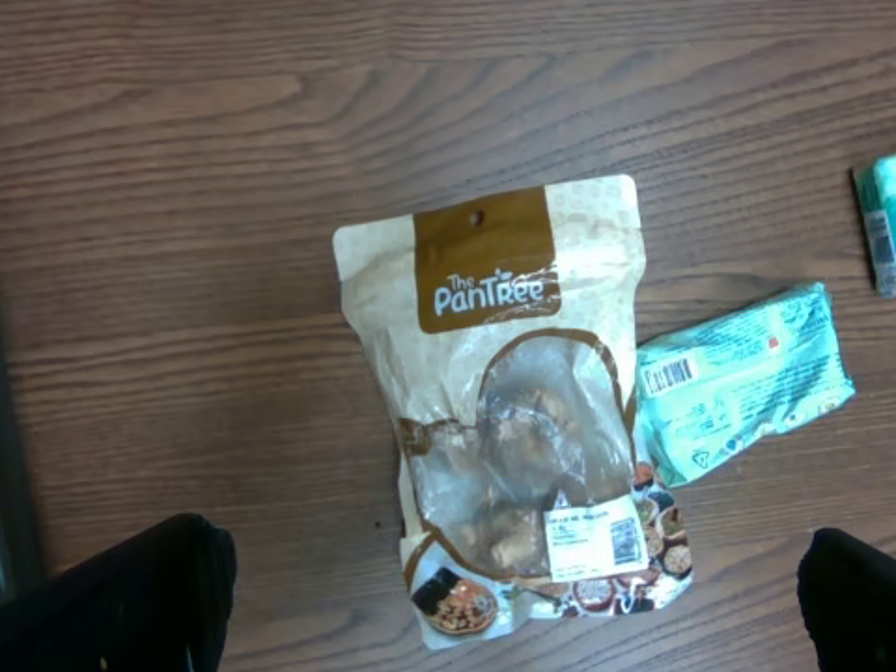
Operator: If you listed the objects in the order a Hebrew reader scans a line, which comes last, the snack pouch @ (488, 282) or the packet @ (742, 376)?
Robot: the snack pouch
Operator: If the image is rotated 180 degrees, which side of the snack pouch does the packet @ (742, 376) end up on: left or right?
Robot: left
